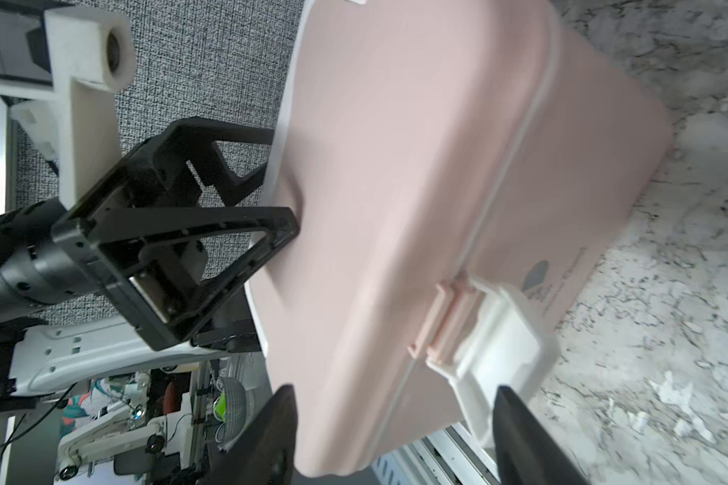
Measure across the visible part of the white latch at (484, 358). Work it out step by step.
Physical span ≈ 4.1 cm
Edges: (455, 395), (529, 302)
Span in the image = √((529 - 455)² + (395 - 302)²) = 119 px
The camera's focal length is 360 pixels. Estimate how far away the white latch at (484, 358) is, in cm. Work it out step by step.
Distance = focal length × physical span / span in the image = 360 × 4.1 / 119 = 12.4 cm
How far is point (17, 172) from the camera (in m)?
0.527
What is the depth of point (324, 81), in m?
0.167
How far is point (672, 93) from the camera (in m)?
0.189
